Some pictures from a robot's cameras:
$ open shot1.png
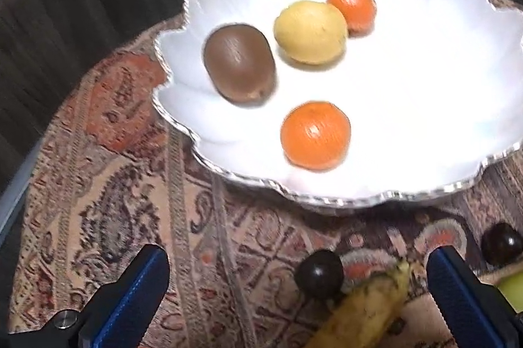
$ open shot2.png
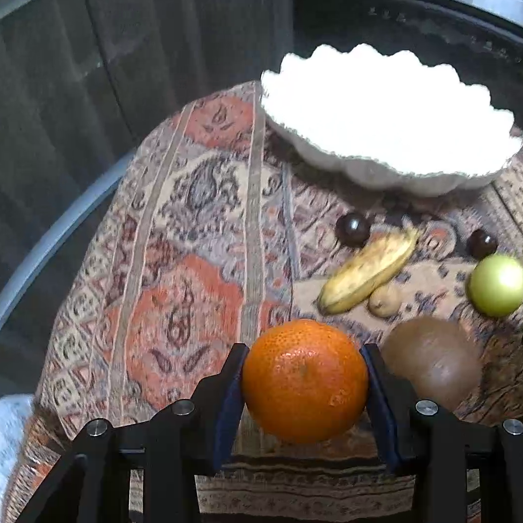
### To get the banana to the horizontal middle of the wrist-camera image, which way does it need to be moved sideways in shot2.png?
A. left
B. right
A.

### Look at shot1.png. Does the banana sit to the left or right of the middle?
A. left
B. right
B.

